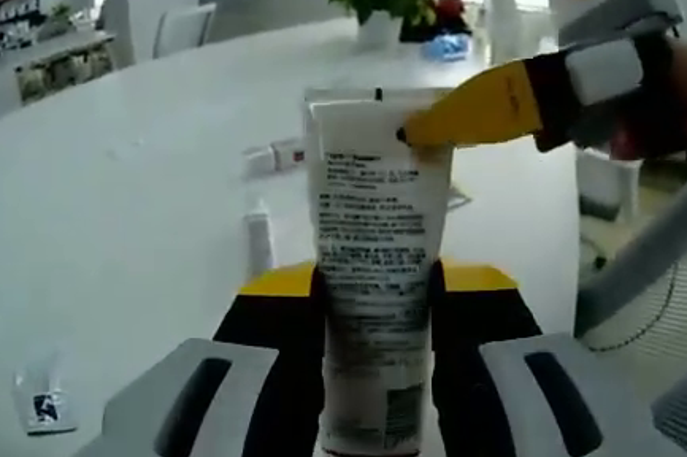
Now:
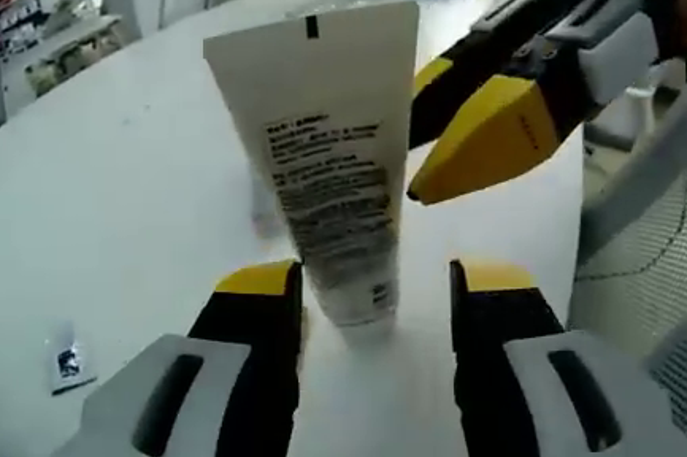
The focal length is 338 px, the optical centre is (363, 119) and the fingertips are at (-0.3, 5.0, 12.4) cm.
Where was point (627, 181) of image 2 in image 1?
[626, 267]
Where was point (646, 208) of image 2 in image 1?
[641, 292]
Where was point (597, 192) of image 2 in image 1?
[590, 265]
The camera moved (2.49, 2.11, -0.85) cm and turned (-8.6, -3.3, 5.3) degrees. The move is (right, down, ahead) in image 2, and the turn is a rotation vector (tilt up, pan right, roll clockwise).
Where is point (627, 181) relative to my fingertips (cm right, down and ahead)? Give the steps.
Match in image 1: (626, 267)
Lens distortion: too large to triangulate
Depth ≈ 19.8 cm
Right of the camera ≈ 20.4 cm
Down from the camera ≈ 4.8 cm
Offset = (right, down, depth) - fingertips = (20.4, 4.8, 19.8) - (-0.3, 5.0, 12.4) = (20.7, -0.2, 7.4) cm
If I closed now, would that point be between the fingertips? no
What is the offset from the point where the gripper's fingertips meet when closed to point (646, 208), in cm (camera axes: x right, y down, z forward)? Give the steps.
Match in image 1: (641, 292)
Lens distortion: too large to triangulate
Depth ≈ 17.9 cm
Right of the camera ≈ 21.2 cm
Down from the camera ≈ 6.6 cm
Offset = (right, down, depth) - fingertips = (21.2, 6.6, 17.9) - (-0.3, 5.0, 12.4) = (21.5, 1.6, 5.5) cm
If I closed now, would that point be between the fingertips? no
